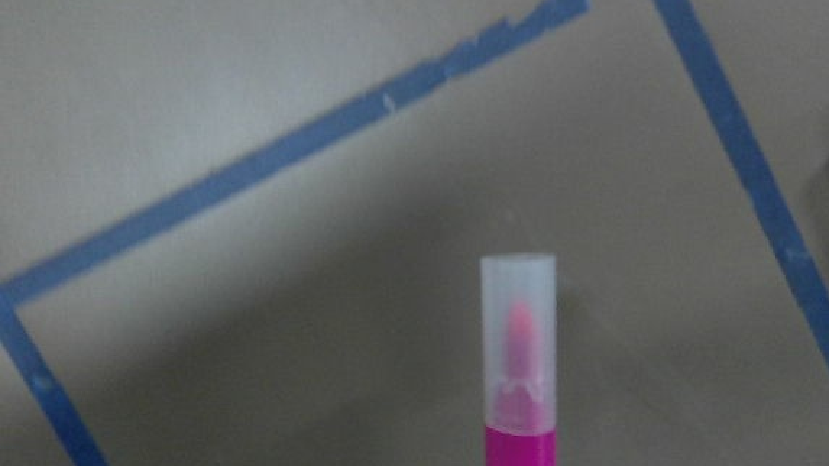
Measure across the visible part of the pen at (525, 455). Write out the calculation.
Actual size ≈ 1.5 cm
Opposite edges: (486, 455), (554, 455)
Size in the image = 554 - 486 = 68 px
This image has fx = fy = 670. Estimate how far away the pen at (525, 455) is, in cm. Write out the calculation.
Depth = focal length * actual size / size in the image = 670 * 1.5 / 68 = 14.8 cm
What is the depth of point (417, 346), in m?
0.222
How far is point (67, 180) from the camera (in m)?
0.216
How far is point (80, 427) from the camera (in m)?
0.228
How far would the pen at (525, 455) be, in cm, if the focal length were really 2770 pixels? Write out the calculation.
Depth = focal length * actual size / size in the image = 2770 * 1.5 / 68 = 61.1 cm
